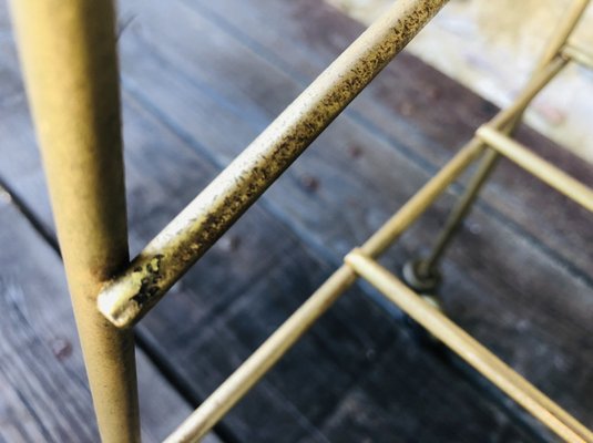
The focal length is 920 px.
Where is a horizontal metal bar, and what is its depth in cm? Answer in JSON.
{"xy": [421, 199], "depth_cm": 37.3}
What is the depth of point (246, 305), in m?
0.434
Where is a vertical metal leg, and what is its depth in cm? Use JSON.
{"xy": [429, 265], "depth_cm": 45.4}
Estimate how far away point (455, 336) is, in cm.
31.8
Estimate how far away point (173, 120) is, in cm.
50.4
